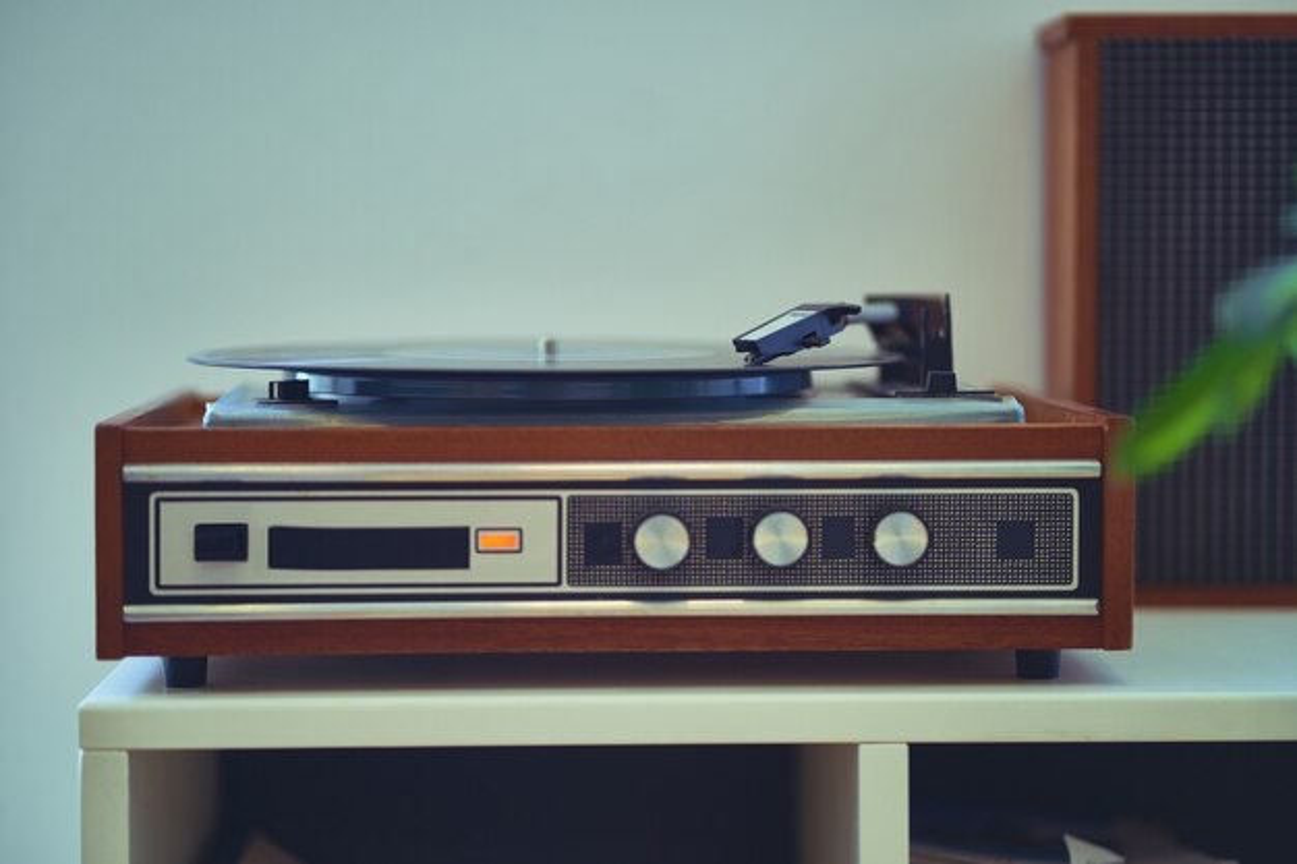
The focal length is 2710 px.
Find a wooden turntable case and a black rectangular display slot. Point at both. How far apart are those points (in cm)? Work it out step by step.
Wooden turntable case: pixel (601, 444), depth ≈ 104.4 cm
Black rectangular display slot: pixel (367, 548), depth ≈ 104.5 cm
Offset in the image plane ≈ 9.9 cm
Depth offset = 104.5 − 104.4 = 0.1 cm
Total distance = √(offset in the image plane² + depth offset²) = √(9.9² + 0.1²) = 9.9 cm
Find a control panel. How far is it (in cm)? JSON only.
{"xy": [603, 543], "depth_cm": 104.8}
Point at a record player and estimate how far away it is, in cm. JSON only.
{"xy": [618, 504], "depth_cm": 104.6}
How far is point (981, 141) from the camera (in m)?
1.371
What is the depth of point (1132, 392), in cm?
129.8
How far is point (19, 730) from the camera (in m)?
1.359
